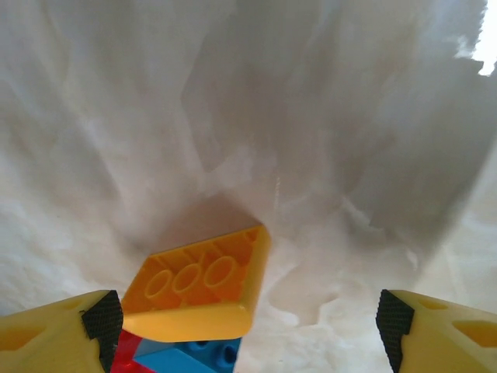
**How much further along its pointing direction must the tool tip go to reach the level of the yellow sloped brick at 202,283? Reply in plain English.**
1.1 centimetres more.

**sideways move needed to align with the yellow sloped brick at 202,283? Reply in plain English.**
1.6 centimetres to the left or so.

